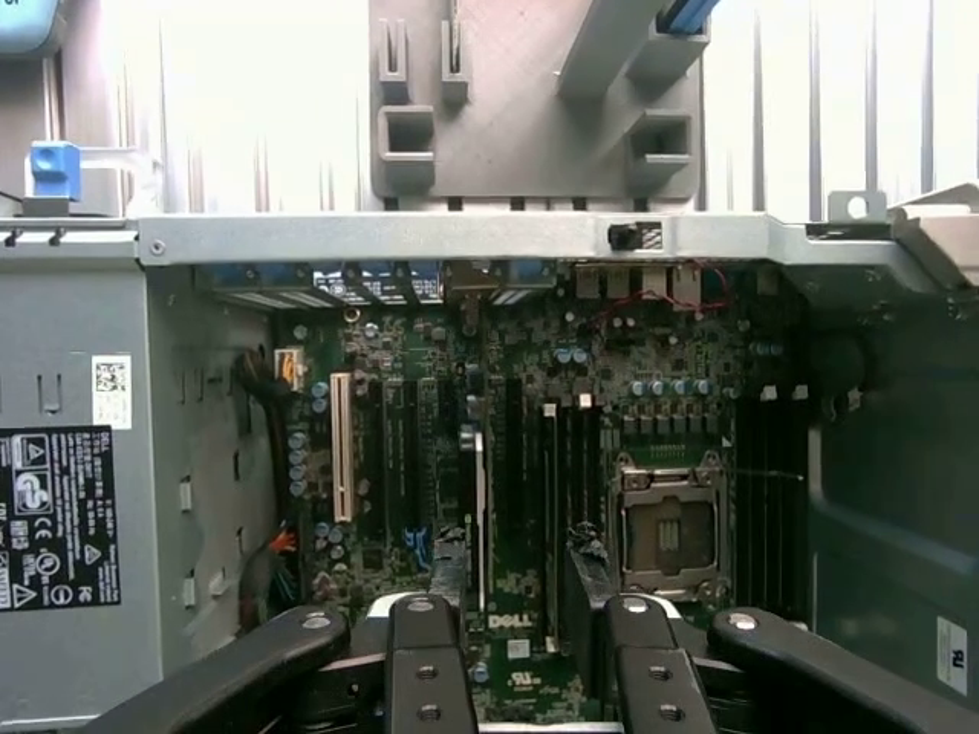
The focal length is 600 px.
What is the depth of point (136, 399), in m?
0.210
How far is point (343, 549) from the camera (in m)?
0.361
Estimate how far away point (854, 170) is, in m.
0.398
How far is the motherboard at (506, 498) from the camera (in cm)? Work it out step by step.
Real span: about 26.7 cm
Edges: (300, 521), (735, 474)
Apparent span = sqrt((735 - 300)^2 + (521 - 474)^2) = 438 px
Distance = focal length * real span / apparent span = 600 * 26.7 / 438 = 36.6 cm
